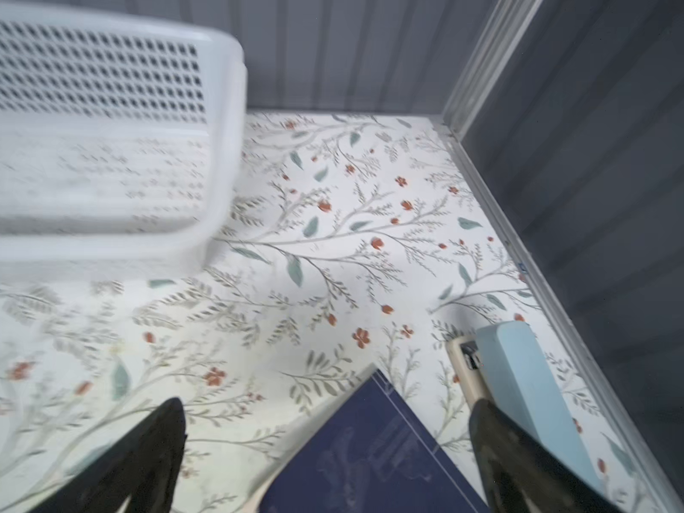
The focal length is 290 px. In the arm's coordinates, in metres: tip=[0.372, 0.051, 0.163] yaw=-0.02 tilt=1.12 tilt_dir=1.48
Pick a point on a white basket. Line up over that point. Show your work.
White basket: pixel (88, 109)
Spot straight below the gripper: (303, 451)
Error right in the picture ≈ -0.266 m
Error up in the picture ≈ 0.297 m
Picture right, in the arm's axes = (cos(yaw), sin(yaw)) = (cos(-0.02), sin(-0.02)) = (1.000, -0.020)
Picture up, in the arm's axes = (-sin(yaw), cos(yaw)) = (0.020, 1.000)
Move = error right × picture right + error up × picture up = -0.266 × (1.000, -0.020) + 0.297 × (0.020, 1.000) = (-0.260, 0.302) m
Target = tip + move = (0.372, 0.051) + (-0.260, 0.302) = (0.112, 0.353) m
Distance to move = √((-0.260)² + 0.302²) = 0.399 m
Lined up before moving (within 0.02 m)? 0.399 ≥ 0.02, so no
